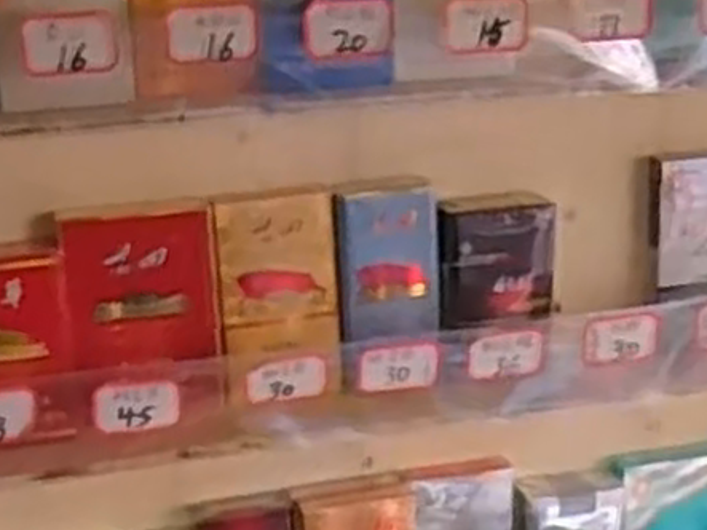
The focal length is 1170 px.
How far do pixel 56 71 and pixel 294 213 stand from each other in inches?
5.31

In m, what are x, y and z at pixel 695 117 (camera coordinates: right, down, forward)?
(0.167, -0.073, 0.588)

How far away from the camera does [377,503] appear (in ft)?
1.85

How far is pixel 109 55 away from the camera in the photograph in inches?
17.91

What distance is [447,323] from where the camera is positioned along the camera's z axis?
0.56 m

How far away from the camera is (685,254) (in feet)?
1.94

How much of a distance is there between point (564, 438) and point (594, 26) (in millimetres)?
221

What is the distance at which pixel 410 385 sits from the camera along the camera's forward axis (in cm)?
54.5

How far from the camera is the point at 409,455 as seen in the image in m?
0.60

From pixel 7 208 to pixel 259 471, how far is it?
7.75 inches

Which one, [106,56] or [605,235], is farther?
[605,235]

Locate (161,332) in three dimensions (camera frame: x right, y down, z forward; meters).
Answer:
(-0.087, 0.031, 0.530)

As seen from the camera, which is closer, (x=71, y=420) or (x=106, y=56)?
(x=106, y=56)

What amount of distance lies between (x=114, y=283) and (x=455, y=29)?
0.604 ft

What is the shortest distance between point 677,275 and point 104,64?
306 millimetres

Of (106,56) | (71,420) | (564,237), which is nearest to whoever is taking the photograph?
(106,56)

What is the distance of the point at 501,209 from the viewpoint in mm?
558

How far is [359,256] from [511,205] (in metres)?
0.08

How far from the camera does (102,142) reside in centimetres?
50.3

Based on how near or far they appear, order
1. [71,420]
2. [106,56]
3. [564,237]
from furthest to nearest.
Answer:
[564,237], [71,420], [106,56]

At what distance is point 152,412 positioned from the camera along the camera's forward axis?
1.633 feet

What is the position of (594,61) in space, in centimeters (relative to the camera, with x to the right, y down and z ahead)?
(10.3, -8.7, 50.7)
